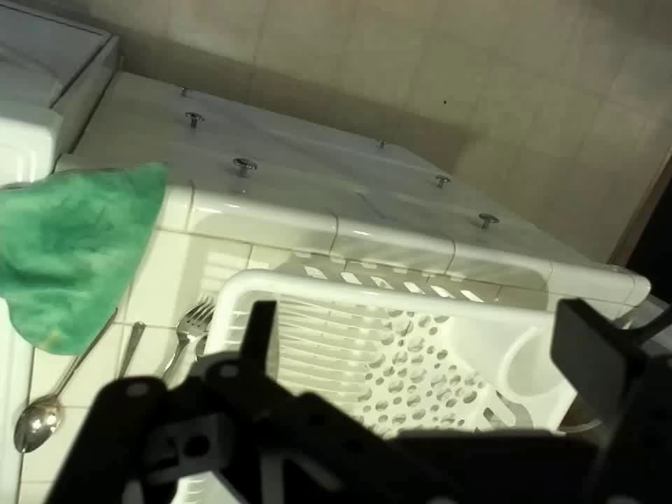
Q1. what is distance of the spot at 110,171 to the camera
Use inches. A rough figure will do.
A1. Somewhere near 18 in.

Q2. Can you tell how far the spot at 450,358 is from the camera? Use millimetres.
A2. 687 mm, roughly.

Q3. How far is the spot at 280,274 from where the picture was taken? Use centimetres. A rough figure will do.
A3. Roughly 44 cm.

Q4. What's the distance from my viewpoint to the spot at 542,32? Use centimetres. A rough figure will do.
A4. It's about 156 cm away.

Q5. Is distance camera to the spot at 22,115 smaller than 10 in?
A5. no

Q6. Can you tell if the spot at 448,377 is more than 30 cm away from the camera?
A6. yes

